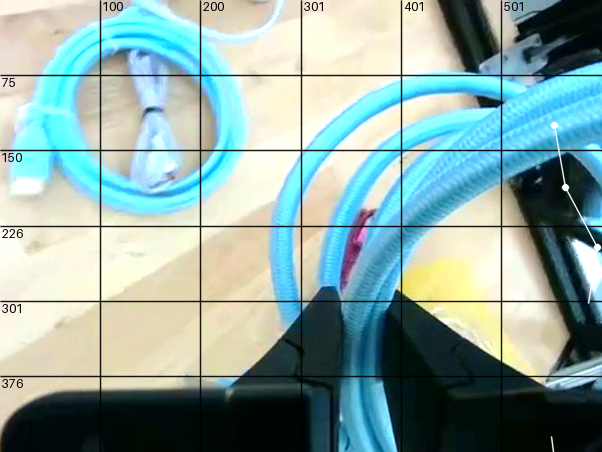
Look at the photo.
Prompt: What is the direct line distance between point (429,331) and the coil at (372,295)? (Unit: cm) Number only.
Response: 1.5

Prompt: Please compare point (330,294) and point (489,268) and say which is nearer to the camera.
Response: point (330,294)

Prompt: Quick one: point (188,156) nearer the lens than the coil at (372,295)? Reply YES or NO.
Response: NO

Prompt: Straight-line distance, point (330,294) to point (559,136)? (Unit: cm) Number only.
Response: 5.9

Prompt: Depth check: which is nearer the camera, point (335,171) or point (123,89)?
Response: point (123,89)

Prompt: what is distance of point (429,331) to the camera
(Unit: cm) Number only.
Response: 7.7

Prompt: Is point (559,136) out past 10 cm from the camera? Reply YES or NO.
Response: NO

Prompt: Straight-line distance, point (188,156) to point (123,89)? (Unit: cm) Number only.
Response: 6.4

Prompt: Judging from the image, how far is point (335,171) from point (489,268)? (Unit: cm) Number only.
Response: 27.0

